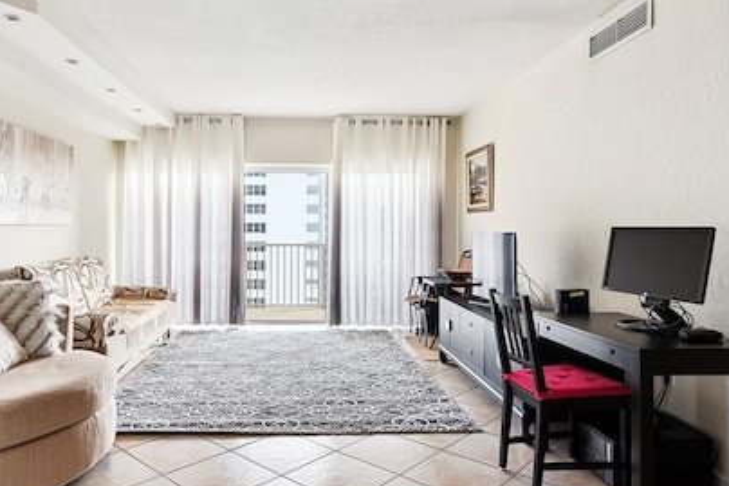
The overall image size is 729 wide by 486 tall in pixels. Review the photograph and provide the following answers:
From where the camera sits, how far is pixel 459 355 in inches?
164

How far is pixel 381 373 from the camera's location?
13.6ft

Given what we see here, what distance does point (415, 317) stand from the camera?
583cm

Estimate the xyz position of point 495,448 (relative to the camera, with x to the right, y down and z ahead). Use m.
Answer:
(0.69, 1.11, 2.87)

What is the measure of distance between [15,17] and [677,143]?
139 inches

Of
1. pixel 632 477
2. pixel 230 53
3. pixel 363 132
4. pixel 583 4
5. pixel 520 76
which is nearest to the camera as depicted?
pixel 632 477

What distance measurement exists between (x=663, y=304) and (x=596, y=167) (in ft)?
3.85

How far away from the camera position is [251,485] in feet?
7.74

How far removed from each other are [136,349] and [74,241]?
1.64m

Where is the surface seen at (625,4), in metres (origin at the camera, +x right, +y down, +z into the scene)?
(1.48, -1.37, 3.02)

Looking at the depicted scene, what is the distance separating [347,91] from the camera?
4783mm

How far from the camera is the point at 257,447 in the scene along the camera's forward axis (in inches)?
109

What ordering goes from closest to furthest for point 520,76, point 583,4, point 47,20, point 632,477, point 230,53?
point 632,477 < point 47,20 < point 583,4 < point 230,53 < point 520,76

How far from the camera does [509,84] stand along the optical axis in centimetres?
464

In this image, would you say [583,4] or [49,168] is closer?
[583,4]

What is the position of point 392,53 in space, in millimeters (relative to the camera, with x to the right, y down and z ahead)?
(193, -1429, 3782)

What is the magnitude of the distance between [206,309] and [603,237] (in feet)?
13.7

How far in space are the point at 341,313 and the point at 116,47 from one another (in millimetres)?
3663

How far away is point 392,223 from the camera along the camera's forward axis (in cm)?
595

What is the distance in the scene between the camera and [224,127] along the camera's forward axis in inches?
224

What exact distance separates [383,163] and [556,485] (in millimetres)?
4030

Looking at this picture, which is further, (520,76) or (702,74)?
(520,76)

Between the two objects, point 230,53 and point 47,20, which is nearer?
point 47,20
